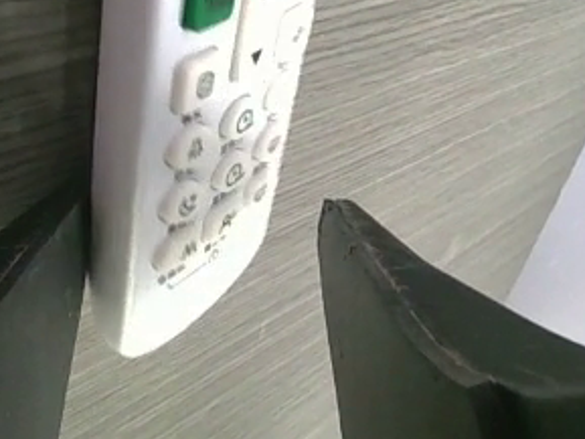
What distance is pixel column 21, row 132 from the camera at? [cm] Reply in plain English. The range from the camera to pixel column 21, row 132 is 13.1 cm.
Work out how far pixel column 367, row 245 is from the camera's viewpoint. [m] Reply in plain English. Measured from the camera, pixel column 367, row 245 is 0.117 m away.
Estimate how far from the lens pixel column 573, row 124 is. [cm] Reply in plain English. The camera sees pixel column 573, row 124 at a depth of 40.4 cm.
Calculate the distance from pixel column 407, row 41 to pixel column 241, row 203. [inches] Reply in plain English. The segment joining pixel column 407, row 41 and pixel column 241, row 203 has a length of 3.5 in.
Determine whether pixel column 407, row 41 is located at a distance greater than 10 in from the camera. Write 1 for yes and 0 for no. 0
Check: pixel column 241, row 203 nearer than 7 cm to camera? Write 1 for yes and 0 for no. 0
